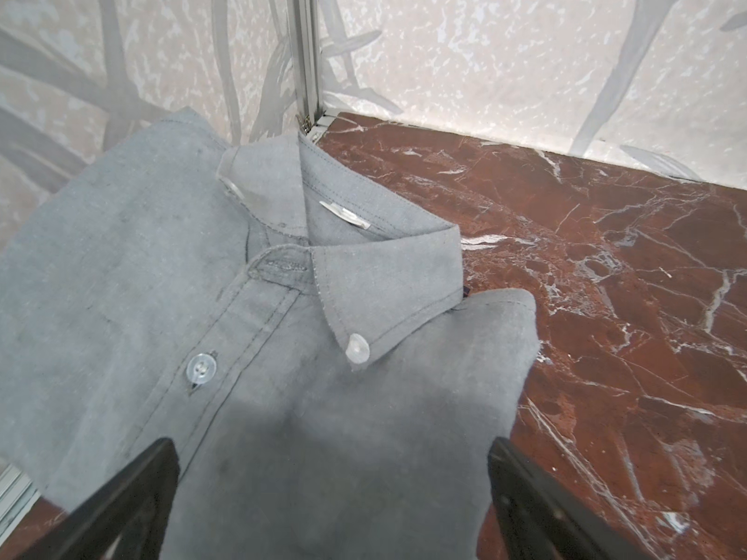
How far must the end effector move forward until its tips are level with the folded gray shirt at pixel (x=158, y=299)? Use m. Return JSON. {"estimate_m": 0.079}
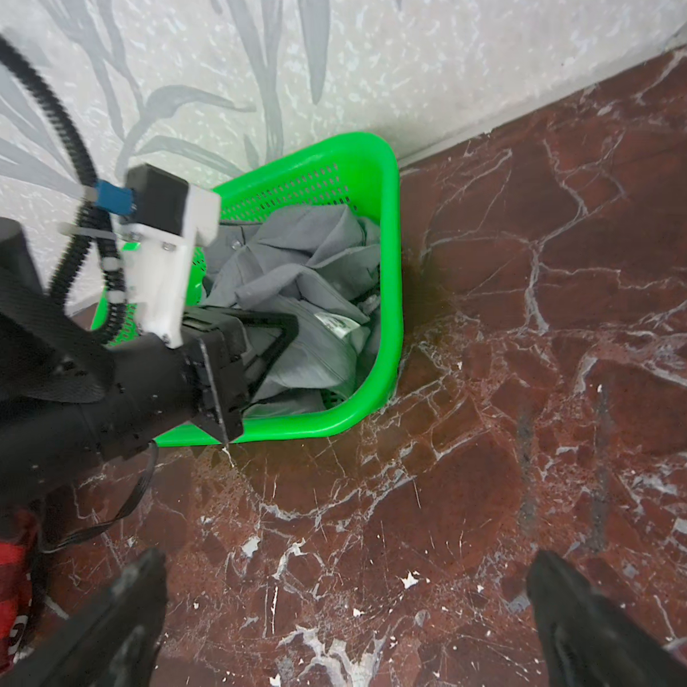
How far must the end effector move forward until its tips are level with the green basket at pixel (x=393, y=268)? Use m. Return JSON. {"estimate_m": 0.216}
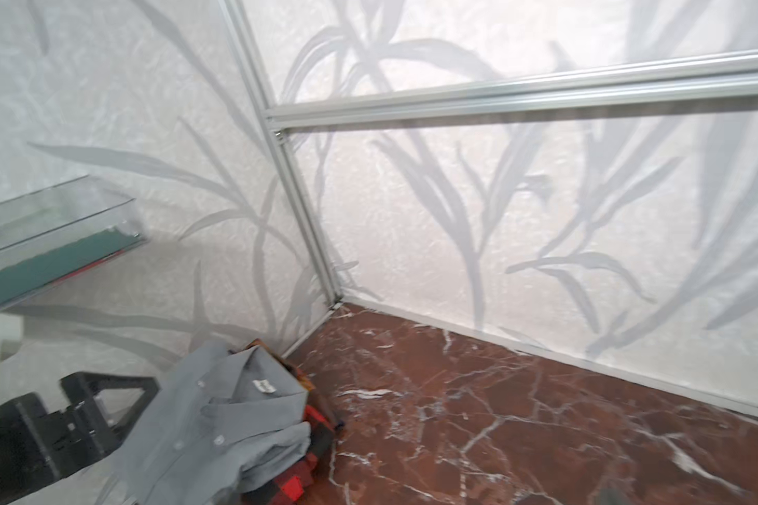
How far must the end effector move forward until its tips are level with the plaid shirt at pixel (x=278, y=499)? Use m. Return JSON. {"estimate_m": 0.236}
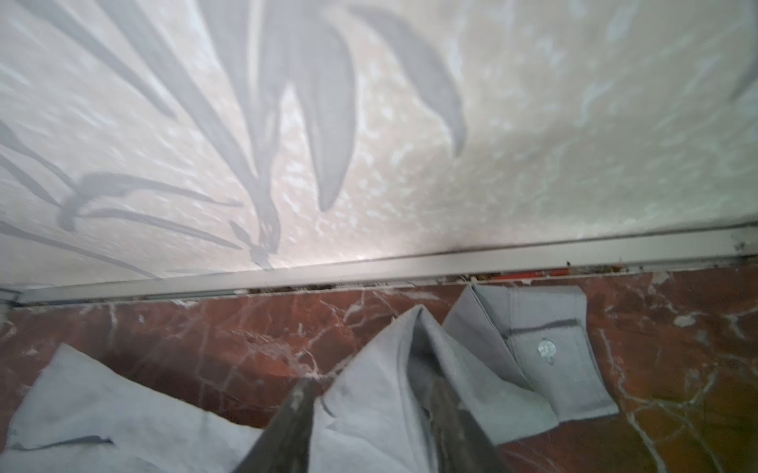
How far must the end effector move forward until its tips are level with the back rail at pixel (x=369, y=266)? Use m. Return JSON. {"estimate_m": 0.188}
